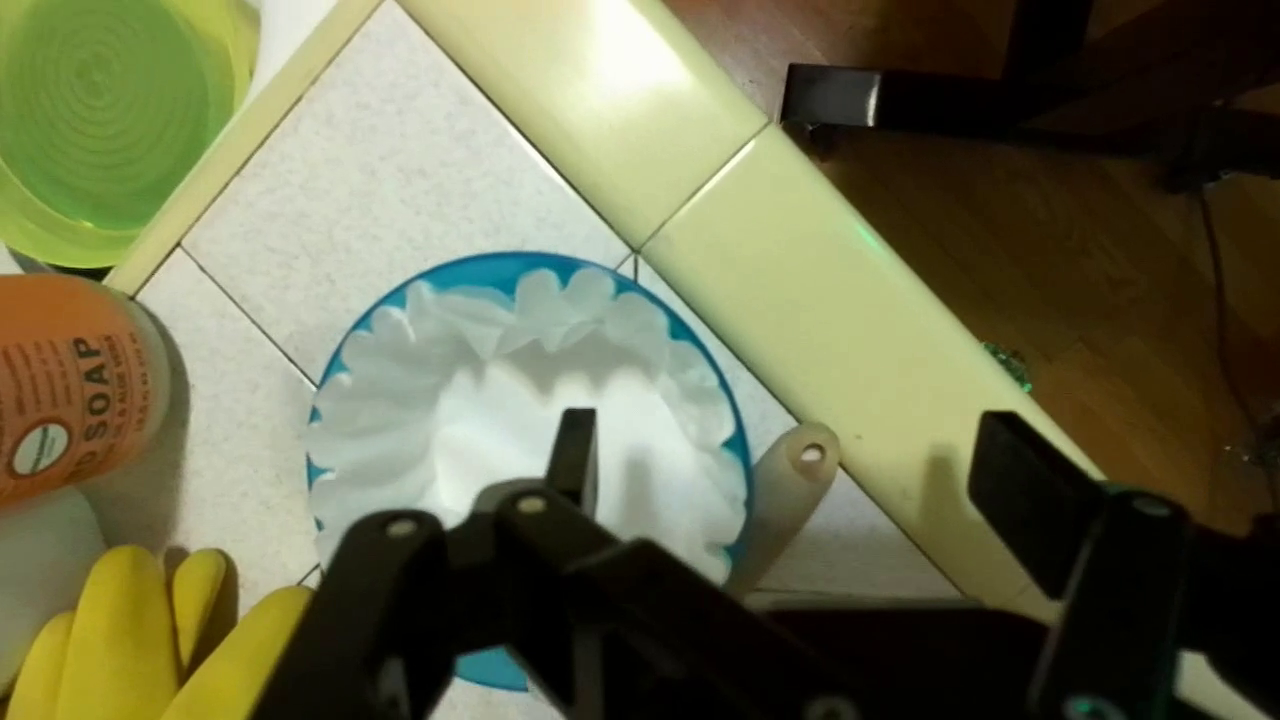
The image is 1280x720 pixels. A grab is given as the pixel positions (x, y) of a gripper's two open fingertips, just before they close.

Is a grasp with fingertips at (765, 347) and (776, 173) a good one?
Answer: No

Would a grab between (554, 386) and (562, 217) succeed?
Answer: Yes

